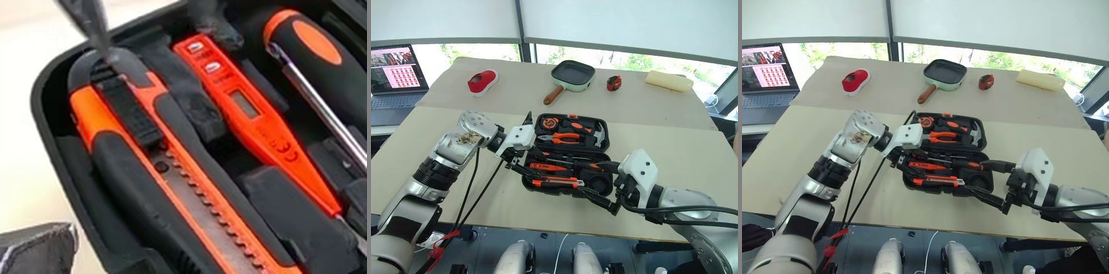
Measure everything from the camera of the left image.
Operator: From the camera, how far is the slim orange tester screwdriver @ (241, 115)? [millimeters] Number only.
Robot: 248
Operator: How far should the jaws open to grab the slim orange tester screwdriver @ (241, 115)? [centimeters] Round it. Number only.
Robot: 2
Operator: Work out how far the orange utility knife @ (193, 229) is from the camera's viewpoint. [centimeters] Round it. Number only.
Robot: 21
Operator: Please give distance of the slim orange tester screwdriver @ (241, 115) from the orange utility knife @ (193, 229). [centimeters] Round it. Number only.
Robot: 6
